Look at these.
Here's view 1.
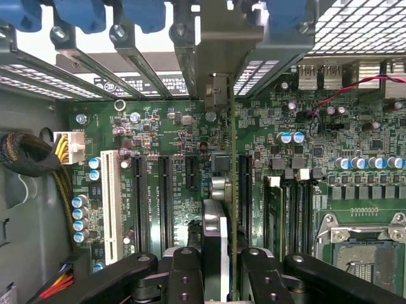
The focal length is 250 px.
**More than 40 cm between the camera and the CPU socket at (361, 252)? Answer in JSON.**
{"estimate": false}

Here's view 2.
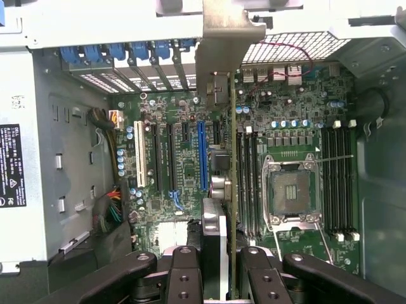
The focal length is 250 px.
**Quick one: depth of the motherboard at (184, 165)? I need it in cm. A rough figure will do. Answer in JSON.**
{"estimate_cm": 34}

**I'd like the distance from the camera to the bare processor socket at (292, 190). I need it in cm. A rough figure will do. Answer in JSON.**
{"estimate_cm": 33}

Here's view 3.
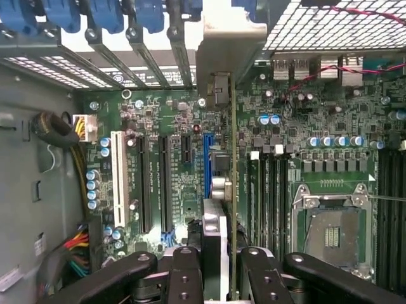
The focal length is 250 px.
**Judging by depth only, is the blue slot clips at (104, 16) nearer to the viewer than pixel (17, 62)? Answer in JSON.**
{"estimate": true}

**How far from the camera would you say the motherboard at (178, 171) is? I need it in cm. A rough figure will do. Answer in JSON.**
{"estimate_cm": 23}

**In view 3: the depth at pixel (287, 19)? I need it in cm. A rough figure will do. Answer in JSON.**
{"estimate_cm": 14}

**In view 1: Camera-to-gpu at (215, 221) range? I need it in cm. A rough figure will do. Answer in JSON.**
{"estimate_cm": 12}

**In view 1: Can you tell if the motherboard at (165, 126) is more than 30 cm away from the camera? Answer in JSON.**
{"estimate": false}

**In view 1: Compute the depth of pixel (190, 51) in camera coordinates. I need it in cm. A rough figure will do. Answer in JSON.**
{"estimate_cm": 9}

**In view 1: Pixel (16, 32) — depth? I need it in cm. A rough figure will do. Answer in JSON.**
{"estimate_cm": 8}

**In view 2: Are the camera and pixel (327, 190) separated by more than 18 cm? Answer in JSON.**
{"estimate": true}

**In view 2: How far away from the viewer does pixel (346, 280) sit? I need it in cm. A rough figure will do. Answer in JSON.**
{"estimate_cm": 8}

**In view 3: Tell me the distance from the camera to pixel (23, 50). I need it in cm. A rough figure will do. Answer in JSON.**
{"estimate_cm": 13}

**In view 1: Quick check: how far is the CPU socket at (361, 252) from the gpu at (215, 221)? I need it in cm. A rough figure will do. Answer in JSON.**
{"estimate_cm": 15}

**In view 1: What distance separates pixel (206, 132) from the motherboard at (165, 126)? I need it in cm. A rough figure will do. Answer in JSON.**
{"estimate_cm": 3}

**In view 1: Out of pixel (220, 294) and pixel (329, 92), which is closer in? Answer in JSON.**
{"estimate": "pixel (220, 294)"}

